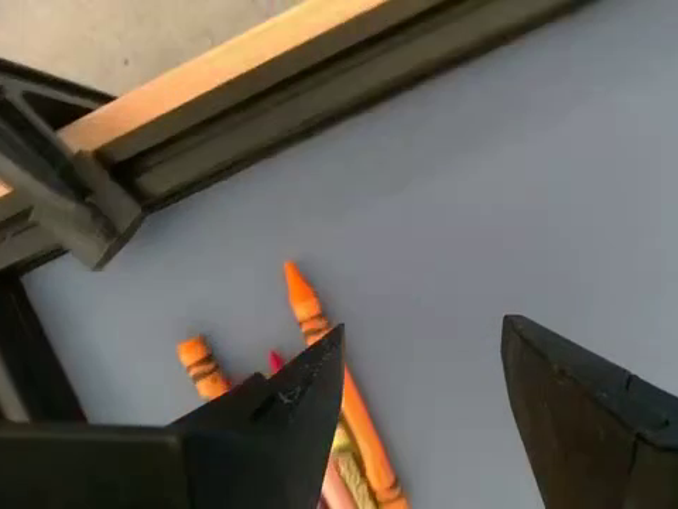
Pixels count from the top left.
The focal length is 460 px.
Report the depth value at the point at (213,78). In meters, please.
0.137 meters, roughly.
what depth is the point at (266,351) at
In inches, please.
It's 6.2 inches away.
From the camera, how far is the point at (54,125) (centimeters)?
14.7 centimeters.
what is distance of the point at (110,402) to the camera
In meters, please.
It's about 0.171 meters away.
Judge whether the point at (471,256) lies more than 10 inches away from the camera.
No
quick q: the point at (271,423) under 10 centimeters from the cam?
Yes
